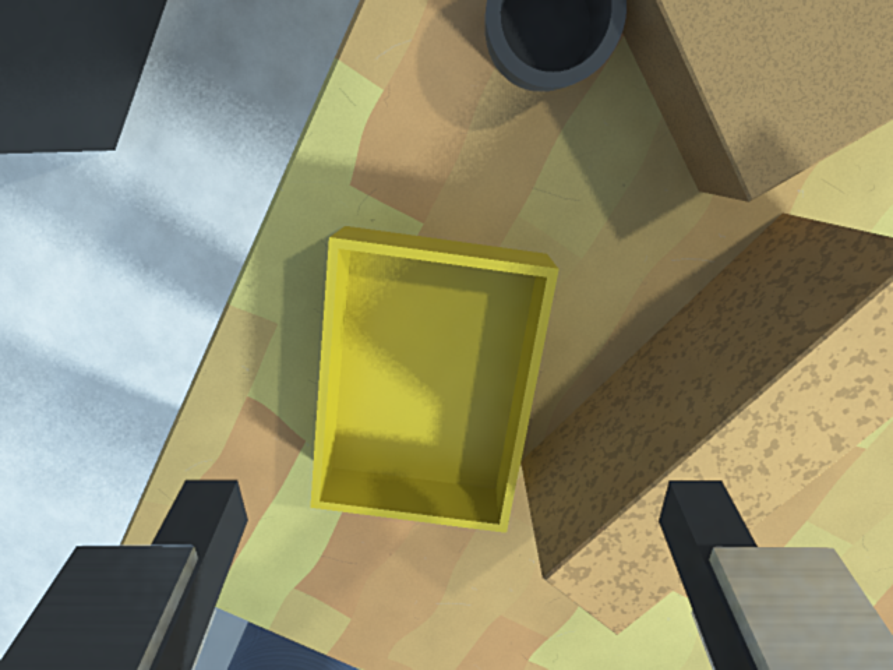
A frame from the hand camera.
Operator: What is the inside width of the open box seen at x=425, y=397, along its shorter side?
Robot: About 2.6 inches.
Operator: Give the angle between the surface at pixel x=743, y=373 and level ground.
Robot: About 90 deg.
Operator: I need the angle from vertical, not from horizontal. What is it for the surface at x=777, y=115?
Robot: About 90 deg.
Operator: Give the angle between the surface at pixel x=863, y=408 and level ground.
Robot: About 0 deg.
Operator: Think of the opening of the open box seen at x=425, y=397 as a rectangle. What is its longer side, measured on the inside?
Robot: About 3.6 inches.
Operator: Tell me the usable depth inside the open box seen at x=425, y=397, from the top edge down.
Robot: About 0.9 inches.
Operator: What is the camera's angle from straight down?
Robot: About 18 deg.
